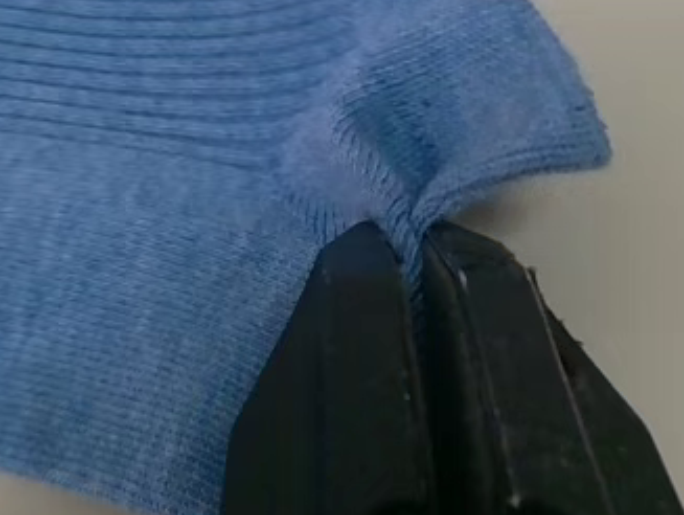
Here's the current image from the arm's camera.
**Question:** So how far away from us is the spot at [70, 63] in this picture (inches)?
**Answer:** It's about 4.5 in away.

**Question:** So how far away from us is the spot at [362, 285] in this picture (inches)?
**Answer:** It's about 3.0 in away.

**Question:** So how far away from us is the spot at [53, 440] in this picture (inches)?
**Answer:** It's about 3.4 in away.

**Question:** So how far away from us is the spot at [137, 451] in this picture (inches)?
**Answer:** It's about 3.3 in away.

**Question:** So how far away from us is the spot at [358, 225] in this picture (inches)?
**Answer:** It's about 3.7 in away.

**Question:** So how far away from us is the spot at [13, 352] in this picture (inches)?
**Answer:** It's about 3.6 in away.

